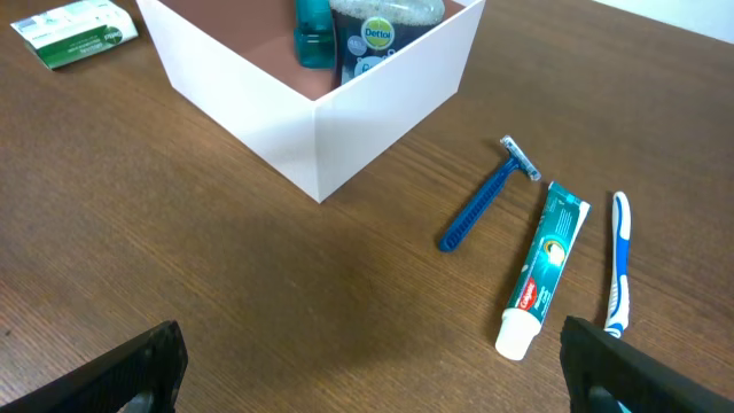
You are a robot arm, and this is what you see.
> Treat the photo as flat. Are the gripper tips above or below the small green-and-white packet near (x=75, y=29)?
below
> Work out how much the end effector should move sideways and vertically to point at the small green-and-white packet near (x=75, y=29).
left by 0.272 m, up by 0.078 m
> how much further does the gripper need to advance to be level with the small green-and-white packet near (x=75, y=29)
approximately 0.308 m
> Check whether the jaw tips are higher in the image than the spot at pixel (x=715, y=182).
no
